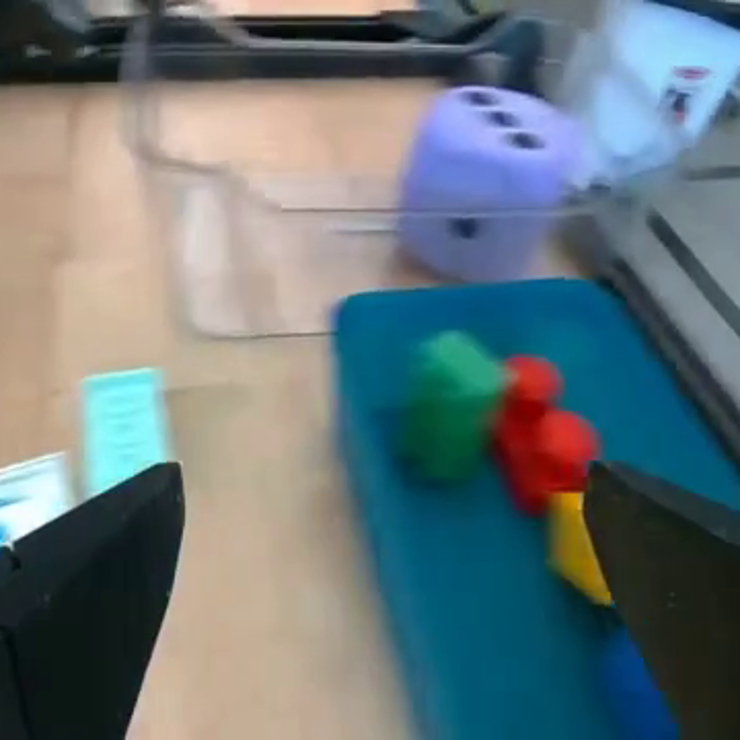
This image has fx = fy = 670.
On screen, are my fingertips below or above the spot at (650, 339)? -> In the frame, the fingertips are below the spot at (650, 339).
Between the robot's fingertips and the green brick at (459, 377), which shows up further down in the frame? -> In the frame, the robot's fingertips appear further down.
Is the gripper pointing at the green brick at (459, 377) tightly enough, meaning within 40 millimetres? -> no
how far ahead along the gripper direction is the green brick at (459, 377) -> About 13.8 centimetres along the axis.
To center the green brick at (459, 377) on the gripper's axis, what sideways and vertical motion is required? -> It's 4.3 centimetres to the right and 3.3 centimetres down.
